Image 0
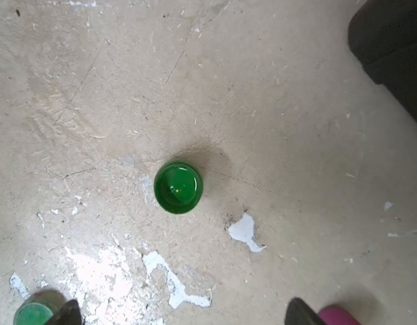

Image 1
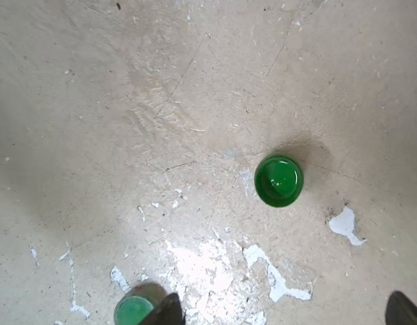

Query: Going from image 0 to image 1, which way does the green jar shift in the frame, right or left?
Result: Right.
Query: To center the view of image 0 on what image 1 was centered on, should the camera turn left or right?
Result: Left.
